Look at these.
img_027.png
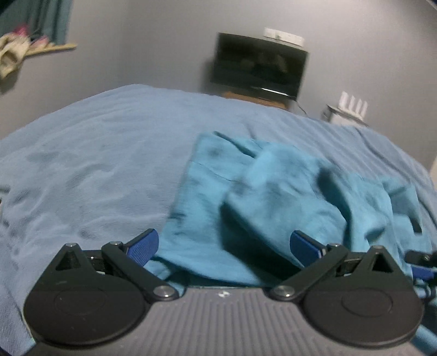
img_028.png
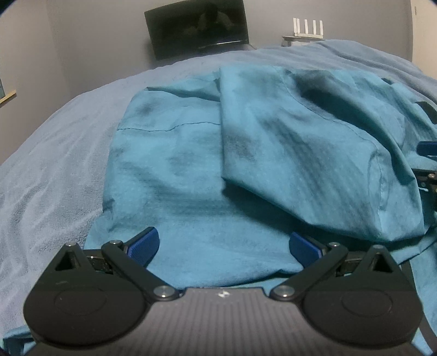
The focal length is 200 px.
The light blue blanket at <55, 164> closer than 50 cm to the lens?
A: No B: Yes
B
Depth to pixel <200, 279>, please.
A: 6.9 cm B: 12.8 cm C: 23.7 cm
B
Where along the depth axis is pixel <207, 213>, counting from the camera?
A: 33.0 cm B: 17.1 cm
B
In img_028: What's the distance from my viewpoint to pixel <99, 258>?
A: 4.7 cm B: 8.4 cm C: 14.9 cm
B
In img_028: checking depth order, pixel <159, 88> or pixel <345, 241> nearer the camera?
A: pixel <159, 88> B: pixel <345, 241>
B
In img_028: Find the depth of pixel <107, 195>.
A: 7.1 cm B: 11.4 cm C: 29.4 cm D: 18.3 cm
D
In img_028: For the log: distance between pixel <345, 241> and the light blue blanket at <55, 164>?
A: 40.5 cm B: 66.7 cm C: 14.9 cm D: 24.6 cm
A
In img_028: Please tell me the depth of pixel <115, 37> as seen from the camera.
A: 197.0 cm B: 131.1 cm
B
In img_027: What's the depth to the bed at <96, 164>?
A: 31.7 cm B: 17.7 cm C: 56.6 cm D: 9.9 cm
A
